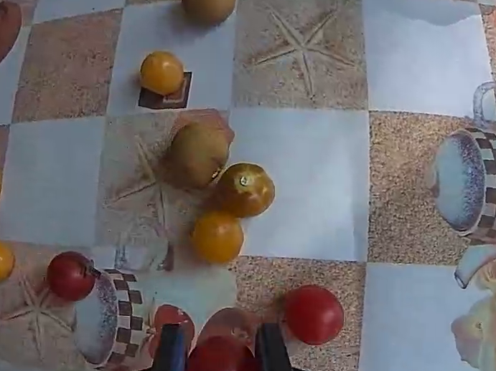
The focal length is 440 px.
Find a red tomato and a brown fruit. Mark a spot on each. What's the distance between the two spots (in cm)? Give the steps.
Red tomato: pixel (314, 315), depth ≈ 16.3 cm
Brown fruit: pixel (247, 193), depth ≈ 17.3 cm
Difference in the image plane ≈ 5.3 cm
Depth difference = 17.3 - 16.3 = 1.0 cm
Distance = √(difference in the image plane² + depth difference²) = √(5.3² + 1.0²) = 5.4 cm
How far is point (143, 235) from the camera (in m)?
0.20
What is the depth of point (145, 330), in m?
0.20
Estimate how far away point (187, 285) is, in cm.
19.6
